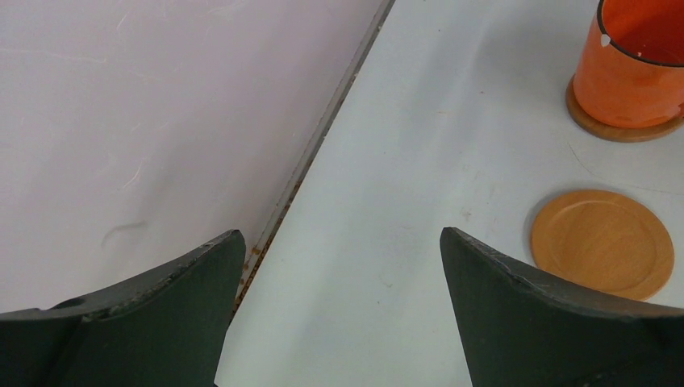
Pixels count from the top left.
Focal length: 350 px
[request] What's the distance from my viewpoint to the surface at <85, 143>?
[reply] 23.6 centimetres
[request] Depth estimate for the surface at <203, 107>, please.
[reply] 30.2 centimetres
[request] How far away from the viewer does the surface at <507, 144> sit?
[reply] 31.5 centimetres
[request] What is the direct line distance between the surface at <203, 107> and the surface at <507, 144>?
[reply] 27.4 centimetres
